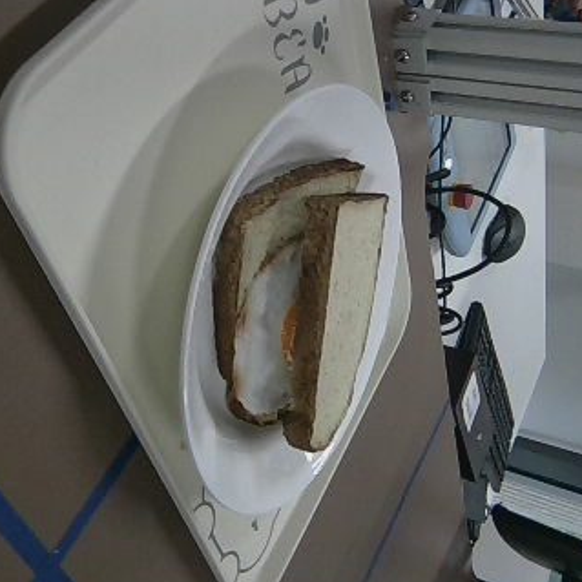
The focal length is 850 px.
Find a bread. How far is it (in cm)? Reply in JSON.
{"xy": [343, 228], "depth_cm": 43.8}
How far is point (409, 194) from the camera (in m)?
0.633
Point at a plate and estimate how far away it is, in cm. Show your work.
Position in the image: (249, 466)
Edges: (236, 509), (342, 86)
Span in pixels = √((342 - 236)² + (509 - 86)²) = 436 px
Real span ≈ 23.8 cm
Distance = focal length · real span / span in pixels = 850 · 23.8 / 436 = 46.4 cm
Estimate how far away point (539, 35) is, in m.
0.510
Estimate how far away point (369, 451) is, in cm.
67.5
